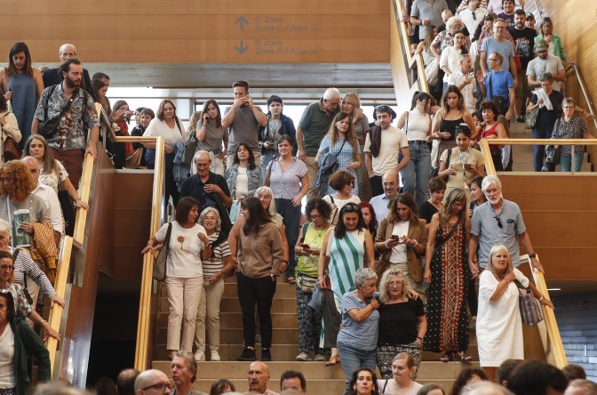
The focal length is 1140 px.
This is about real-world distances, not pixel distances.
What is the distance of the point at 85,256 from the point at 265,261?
1.74 m

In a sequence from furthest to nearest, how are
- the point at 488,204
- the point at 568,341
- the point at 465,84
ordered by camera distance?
the point at 568,341 → the point at 465,84 → the point at 488,204

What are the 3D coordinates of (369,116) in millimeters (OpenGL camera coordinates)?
(1531, 1769, -24785)

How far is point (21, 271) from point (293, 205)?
13.5 feet

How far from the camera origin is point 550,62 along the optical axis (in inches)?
608

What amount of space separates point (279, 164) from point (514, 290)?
11.2 feet

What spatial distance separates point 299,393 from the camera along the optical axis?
7.20 metres

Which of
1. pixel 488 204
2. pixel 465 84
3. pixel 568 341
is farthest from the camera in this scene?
pixel 568 341

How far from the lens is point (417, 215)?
10.9 meters

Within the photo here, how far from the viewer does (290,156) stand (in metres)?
12.2

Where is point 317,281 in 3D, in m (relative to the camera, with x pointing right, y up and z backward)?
(0.17, -0.77, -10.52)

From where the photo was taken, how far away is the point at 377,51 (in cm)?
2036

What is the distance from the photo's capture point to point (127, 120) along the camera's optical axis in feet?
49.3

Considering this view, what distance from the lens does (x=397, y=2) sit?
19.2 meters

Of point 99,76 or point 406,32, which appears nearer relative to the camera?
point 99,76

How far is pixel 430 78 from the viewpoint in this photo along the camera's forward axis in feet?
50.6

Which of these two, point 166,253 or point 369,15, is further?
point 369,15

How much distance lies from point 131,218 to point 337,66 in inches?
310

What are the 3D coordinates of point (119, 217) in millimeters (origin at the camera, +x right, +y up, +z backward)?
(-2177, -246, -13734)

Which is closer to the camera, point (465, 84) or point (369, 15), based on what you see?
point (465, 84)

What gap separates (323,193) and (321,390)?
2963mm

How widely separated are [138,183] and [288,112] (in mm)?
11209

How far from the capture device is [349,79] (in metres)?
21.6
